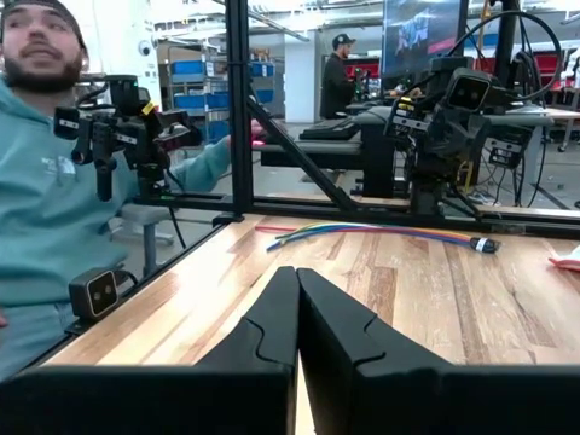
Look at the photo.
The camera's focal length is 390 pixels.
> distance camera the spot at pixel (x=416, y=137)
about 22.4 inches
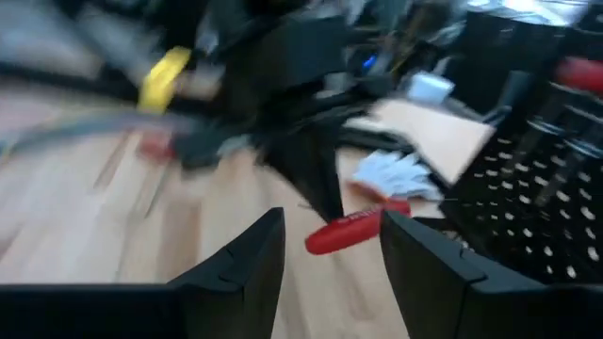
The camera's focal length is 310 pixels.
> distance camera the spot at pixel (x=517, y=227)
about 13.0 inches
